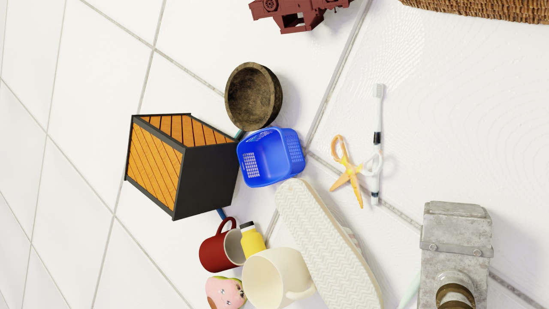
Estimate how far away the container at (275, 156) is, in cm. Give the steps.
Opposite edges: (240, 166), (302, 147)
Physical span parallel to the image plane ≈ 11.6 cm
Span in the image = √((302 − 240)² + (166 − 147)²) = 65 px
Focal length ≈ 390 px
Distance = focal length × physical span ÷ span in the image = 390 × 11.6 ÷ 65 = 69.6 cm
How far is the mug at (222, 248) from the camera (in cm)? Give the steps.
Opposite edges: (225, 217), (225, 270)
Physical span parallel to the image plane ≈ 10.7 cm
Span in the image = 270 − 217 = 53 px
Distance = focal length × physical span ÷ span in the image = 390 × 10.7 ÷ 53 = 78.7 cm
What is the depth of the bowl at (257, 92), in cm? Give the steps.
Opposite edges: (253, 62), (253, 131)
Physical span parallel to the image plane ≈ 12.5 cm
Span in the image = 131 − 62 = 69 px
Distance = focal length × physical span ÷ span in the image = 390 × 12.5 ÷ 69 = 70.7 cm
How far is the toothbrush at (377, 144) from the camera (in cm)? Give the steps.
Opposite edges: (378, 83), (373, 205)
Physical span parallel to the image plane ≈ 18.5 cm
Span in the image = √((378 − 373)² + (205 − 83)²) = 122 px
Distance = focal length × physical span ÷ span in the image = 390 × 18.5 ÷ 122 = 59.1 cm
